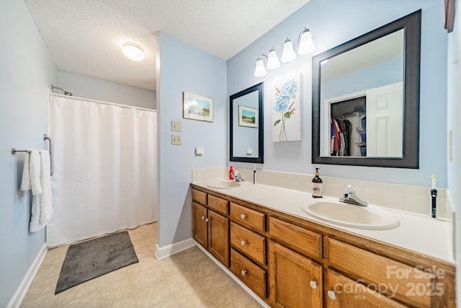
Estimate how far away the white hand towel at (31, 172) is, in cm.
132.8
